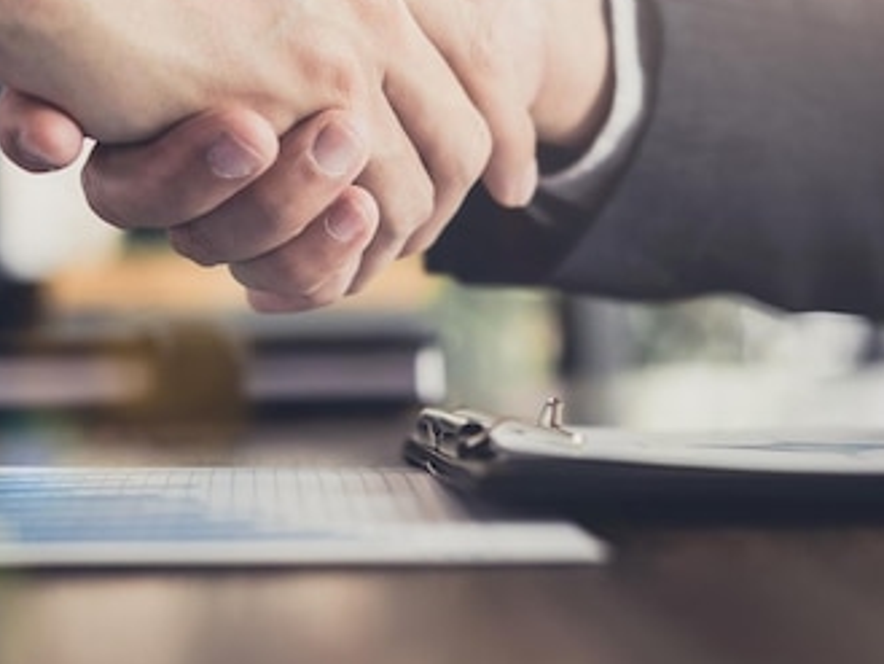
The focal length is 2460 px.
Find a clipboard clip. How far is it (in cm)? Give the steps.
Location: (482, 428)
Endpoints: (415, 436), (579, 434)
Size in the image = sqrt((579 - 415)^2 + (436 - 434)^2) = 164 px
Actual size ≈ 5.1 cm
Depth = focal length * actual size / size in the image = 2460 * 5.1 / 164 = 76.5 cm
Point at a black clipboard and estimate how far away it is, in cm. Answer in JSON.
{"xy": [780, 469], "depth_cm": 73.2}
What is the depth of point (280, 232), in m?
1.044
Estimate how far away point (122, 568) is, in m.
0.654
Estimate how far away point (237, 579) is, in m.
0.652
